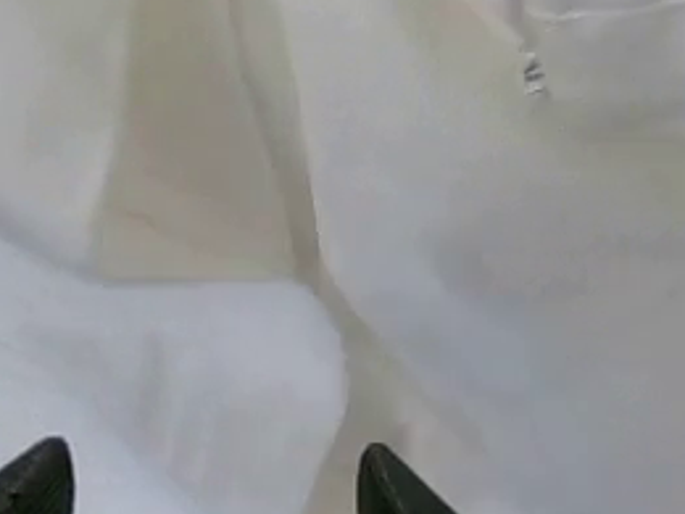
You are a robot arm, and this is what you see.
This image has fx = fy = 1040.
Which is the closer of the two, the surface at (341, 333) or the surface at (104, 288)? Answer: the surface at (341, 333)
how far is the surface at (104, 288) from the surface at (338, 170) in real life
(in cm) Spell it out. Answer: eight centimetres
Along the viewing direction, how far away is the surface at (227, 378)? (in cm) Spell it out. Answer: twenty-three centimetres
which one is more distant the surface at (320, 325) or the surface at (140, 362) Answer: the surface at (140, 362)
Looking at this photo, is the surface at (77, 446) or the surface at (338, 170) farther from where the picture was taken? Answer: the surface at (77, 446)
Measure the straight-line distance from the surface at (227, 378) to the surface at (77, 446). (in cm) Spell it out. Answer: six centimetres
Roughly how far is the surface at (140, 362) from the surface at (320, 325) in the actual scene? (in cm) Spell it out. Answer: six centimetres
